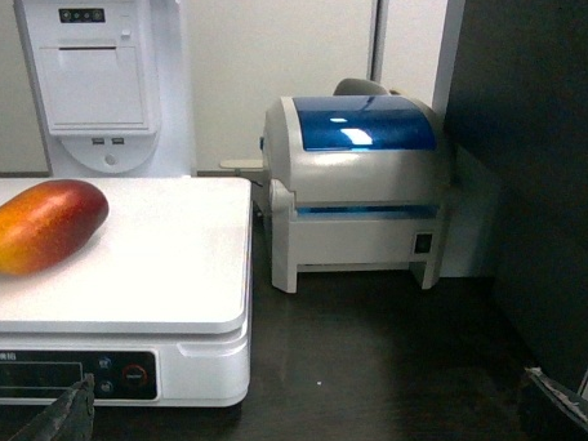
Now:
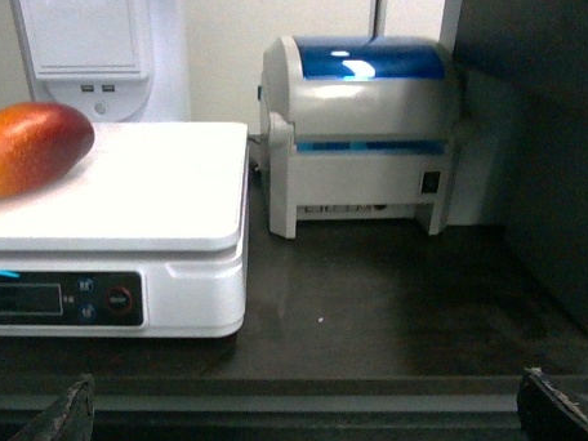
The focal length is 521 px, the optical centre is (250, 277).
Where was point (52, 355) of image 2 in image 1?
hidden
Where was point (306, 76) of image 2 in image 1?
[305, 146]
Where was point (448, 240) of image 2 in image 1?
[439, 294]
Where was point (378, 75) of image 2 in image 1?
[374, 144]
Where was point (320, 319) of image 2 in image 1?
[319, 382]
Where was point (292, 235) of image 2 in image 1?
[292, 290]
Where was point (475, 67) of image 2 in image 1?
[463, 146]
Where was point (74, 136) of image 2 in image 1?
[90, 212]
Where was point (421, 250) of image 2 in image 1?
[414, 307]
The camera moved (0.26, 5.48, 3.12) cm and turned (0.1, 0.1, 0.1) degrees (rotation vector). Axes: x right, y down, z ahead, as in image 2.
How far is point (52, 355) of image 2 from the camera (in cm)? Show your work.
Same point in image 1: hidden, so can't triangulate
Depth ≈ 35.4 cm
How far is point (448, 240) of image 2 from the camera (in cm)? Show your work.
Same point in image 1: (439, 294)
Lens distortion: small
Corrected for the turn = (439, 294) rotated by (-0.1, -0.1, -0.1) degrees = (438, 295)
Shift in y = 295 - 240 = 55 px
Pixels from centre = 295 - 277 = 18 px
Depth = (focal length * move down - pixels from centre * move ahead) / shift = (521 * 5.48 - 18 * 3.12) / 55 = (2855.08 - 56.16) / 55 = 2798.92 / 55 = 50.9 cm
